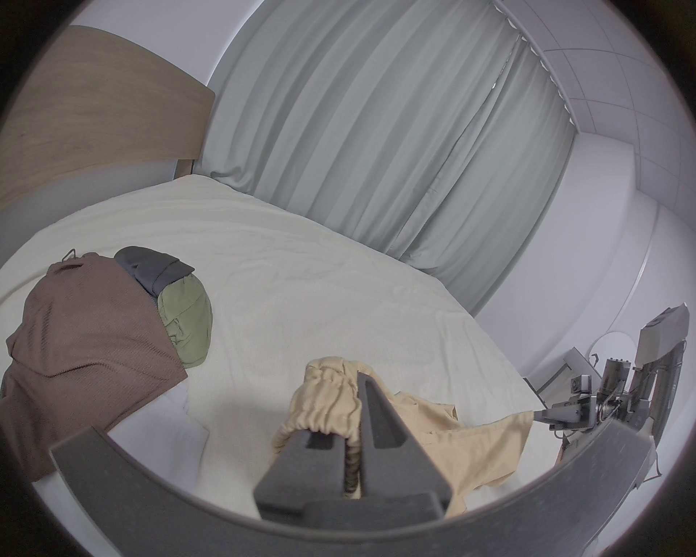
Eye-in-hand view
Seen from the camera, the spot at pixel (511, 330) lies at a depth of 145.4 cm.
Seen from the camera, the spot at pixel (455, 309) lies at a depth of 107.2 cm.
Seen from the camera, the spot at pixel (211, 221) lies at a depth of 50.8 cm.
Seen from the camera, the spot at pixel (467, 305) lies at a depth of 177.1 cm.
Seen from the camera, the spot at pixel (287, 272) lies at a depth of 50.1 cm.
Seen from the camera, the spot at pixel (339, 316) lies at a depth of 45.4 cm.
